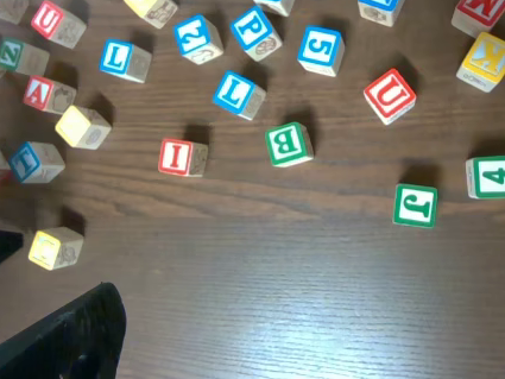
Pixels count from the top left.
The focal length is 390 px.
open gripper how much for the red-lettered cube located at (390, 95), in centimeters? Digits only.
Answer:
3.1
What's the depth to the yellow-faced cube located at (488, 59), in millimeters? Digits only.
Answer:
284
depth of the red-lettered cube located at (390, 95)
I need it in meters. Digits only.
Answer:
0.298
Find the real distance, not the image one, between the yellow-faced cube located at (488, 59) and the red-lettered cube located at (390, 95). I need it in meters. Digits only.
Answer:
0.076
